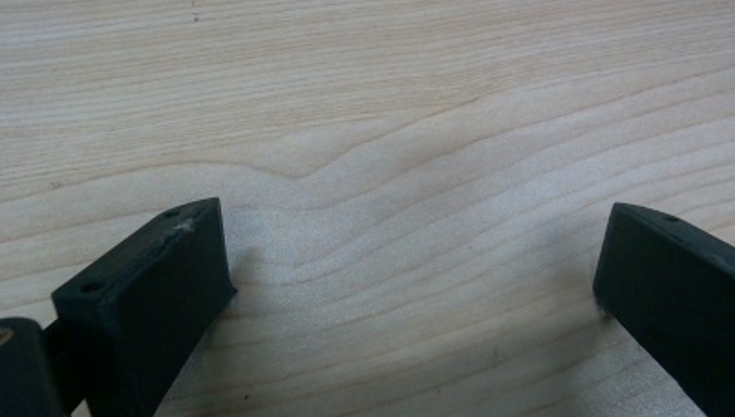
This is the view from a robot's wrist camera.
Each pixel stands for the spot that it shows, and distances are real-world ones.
[request] Report the point-to-point distance between the spot at (320, 344) and the spot at (335, 134). No need to be exact. Answer in a sentence.
[reply] The direct distance between the spot at (320, 344) and the spot at (335, 134) works out to 6 centimetres.
[request] quick check: the spot at (320, 344) or the spot at (165, 229) closer to cam? Answer in a sentence.
[reply] Measured from the camera, the closer of the spot at (320, 344) and the spot at (165, 229) is the spot at (165, 229).
[request] distance from camera to the spot at (194, 68)? No need to be exact. Answer in a sentence.
[reply] The distance between the camera and the spot at (194, 68) comes out to 13 centimetres.
[request] The spot at (86, 44) is how far from the camera? No need to be exact. Answer in a sentence.
[reply] Measured from the camera, the spot at (86, 44) is 13 centimetres away.
[request] Tell me the distance between the camera and the spot at (335, 134). No need to be exact. Answer in a sentence.
[reply] The distance from the camera to the spot at (335, 134) is 12 centimetres.
[request] Which is further off, the spot at (437, 6) or the spot at (205, 150)? Answer in a sentence.
[reply] Of the spot at (437, 6) and the spot at (205, 150), the one farther from the camera is the spot at (437, 6).
